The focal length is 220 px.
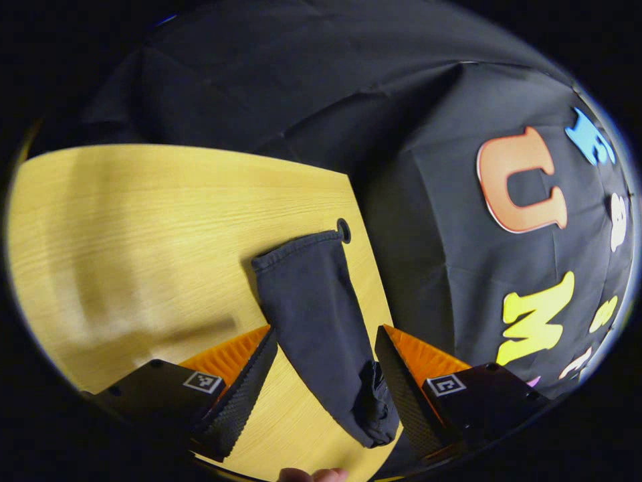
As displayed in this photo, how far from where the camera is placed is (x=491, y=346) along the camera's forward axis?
0.43 meters

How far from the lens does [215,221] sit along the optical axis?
0.616 ft

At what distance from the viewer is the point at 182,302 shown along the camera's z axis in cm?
13.8

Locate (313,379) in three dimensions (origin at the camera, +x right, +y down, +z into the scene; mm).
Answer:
(-13, 201, 220)

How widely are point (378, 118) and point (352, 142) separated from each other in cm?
11.0

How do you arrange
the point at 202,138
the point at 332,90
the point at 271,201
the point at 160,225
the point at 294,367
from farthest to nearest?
1. the point at 202,138
2. the point at 332,90
3. the point at 271,201
4. the point at 294,367
5. the point at 160,225

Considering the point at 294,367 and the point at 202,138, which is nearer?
the point at 294,367

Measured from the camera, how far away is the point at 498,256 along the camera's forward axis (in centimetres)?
41.1

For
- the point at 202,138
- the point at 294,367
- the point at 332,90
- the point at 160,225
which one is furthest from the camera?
the point at 202,138

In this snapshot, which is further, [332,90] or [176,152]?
[332,90]

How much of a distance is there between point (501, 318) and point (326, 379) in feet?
1.80

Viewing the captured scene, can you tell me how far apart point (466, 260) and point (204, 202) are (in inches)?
22.21

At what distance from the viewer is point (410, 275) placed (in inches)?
20.95

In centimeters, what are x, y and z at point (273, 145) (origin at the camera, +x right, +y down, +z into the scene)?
(-15.1, -33.2, 58.9)

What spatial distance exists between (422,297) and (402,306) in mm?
71

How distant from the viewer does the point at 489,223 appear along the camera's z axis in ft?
1.35

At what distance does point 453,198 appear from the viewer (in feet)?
1.46

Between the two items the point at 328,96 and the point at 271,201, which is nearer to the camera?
the point at 271,201

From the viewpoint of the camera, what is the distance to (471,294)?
457mm

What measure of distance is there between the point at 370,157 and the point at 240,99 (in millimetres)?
398

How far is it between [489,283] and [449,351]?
11.30 inches

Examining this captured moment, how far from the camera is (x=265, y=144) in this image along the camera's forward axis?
583mm

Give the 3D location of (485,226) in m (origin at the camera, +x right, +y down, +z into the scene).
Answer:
(0.409, -0.044, 0.421)
